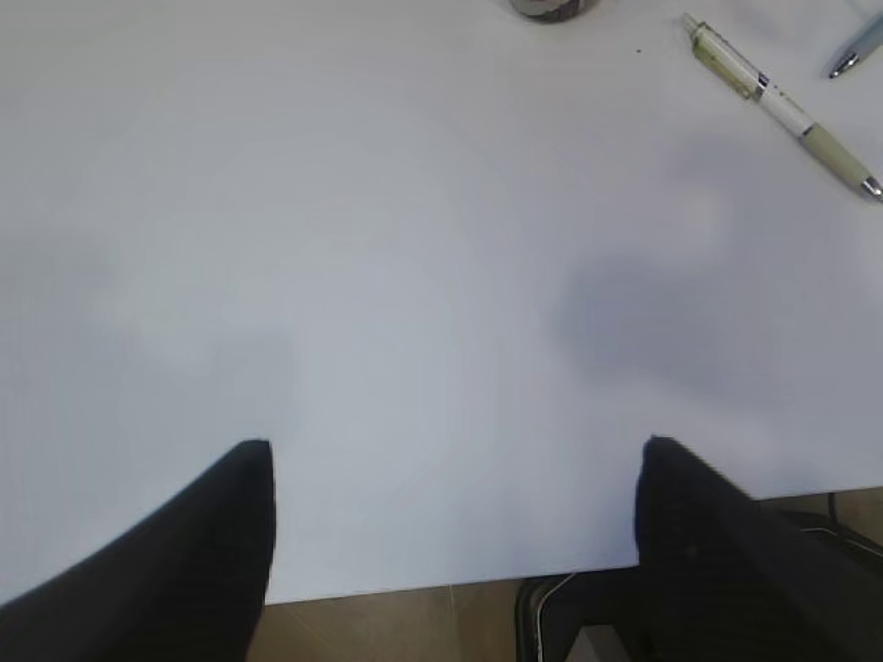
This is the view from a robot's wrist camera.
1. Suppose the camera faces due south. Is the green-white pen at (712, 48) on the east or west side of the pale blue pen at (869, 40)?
East
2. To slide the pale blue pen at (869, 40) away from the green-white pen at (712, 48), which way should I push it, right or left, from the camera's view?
Right
